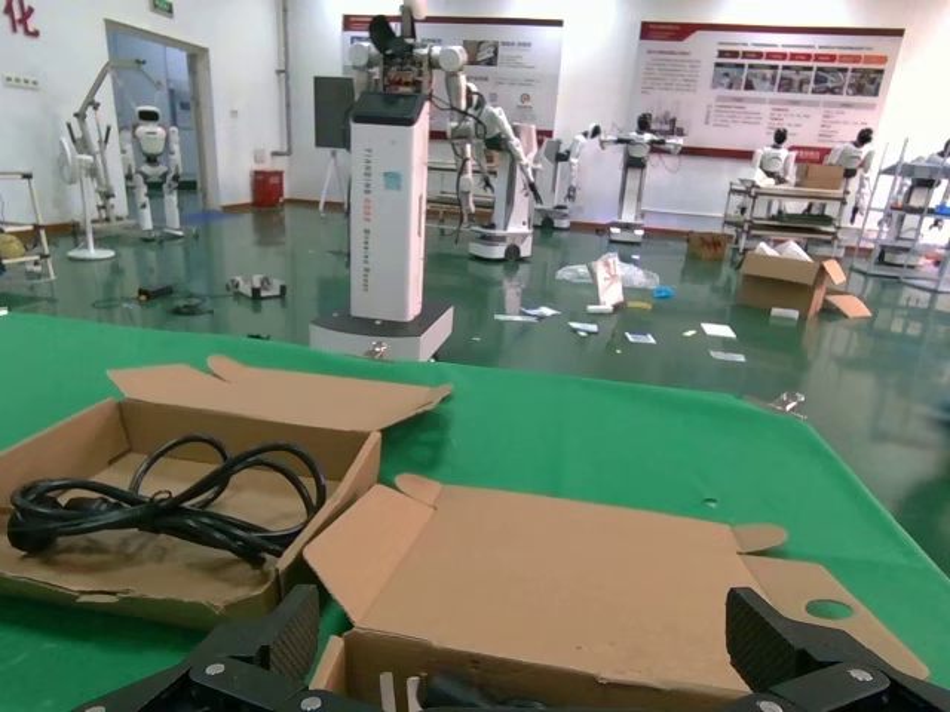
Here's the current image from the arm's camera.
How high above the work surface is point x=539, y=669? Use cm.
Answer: 4.7 cm
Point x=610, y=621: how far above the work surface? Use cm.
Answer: 3.3 cm
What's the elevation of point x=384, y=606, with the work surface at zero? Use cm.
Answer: 4.6 cm
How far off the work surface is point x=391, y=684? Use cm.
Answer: 3.8 cm
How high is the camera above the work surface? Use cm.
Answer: 27.9 cm
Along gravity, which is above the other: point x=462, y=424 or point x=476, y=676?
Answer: point x=476, y=676
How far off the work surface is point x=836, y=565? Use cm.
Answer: 0.0 cm
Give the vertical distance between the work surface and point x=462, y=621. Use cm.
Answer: 4.4 cm
